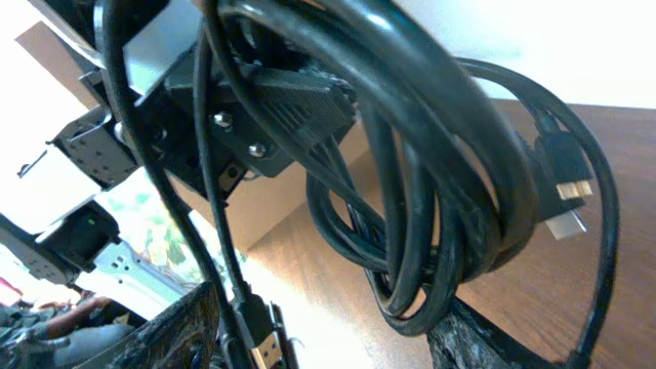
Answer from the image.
Q1. Estimate the distance between the camera and point column 137, row 204.
a. 2.329 m
b. 1.445 m
A1. a. 2.329 m

Q2. Estimate the distance between the camera and point column 116, row 139.
a. 0.400 m
b. 0.693 m
c. 0.231 m
A2. c. 0.231 m

Q3. Estimate the distance between the camera and point column 263, row 178.
a. 0.527 m
b. 1.030 m
A3. b. 1.030 m

Q4. Estimate the distance between the camera and point column 150, row 203.
a. 2.349 m
b. 10.401 m
c. 4.943 m
d. 1.116 m
A4. a. 2.349 m

Q5. Estimate the distance between the camera and point column 606, row 70.
a. 0.277 m
b. 0.560 m
A5. b. 0.560 m

Q6. Estimate the distance between the camera and point column 210, row 139.
a. 0.214 m
b. 0.147 m
A6. b. 0.147 m

Q7. What's the camera depth reading for point column 98, row 139?
a. 0.233 m
b. 0.429 m
A7. a. 0.233 m

Q8. How far would I have to move to get from point column 210, row 139 to point column 263, row 178 in a straight line?
a. 0.390 m
b. 0.590 m
c. 1.354 m
d. 0.894 m
A8. d. 0.894 m

